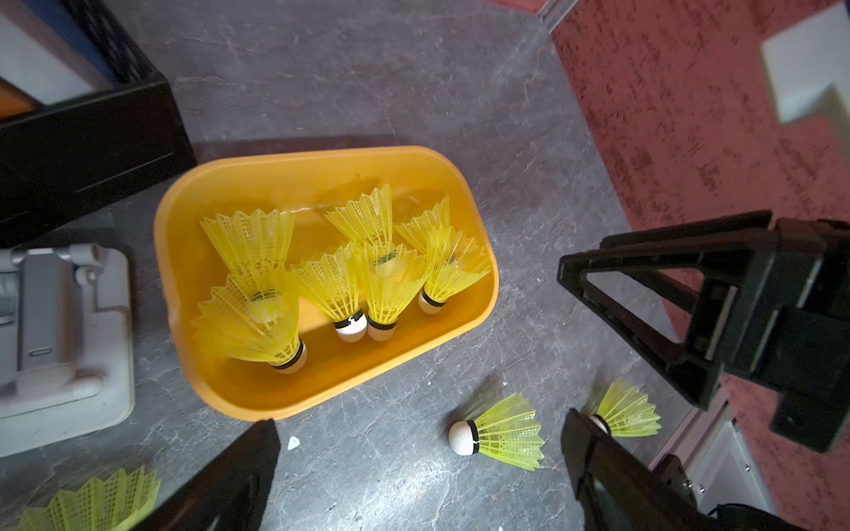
### Imagine wiping the image blank with a sideways stroke beginning at the left border. Does the yellow shuttlecock near x=627, y=417 vanish ahead of the centre point?
No

### Is the yellow shuttlecock near x=627, y=417 closer to the right or left edge of the photo?
Right

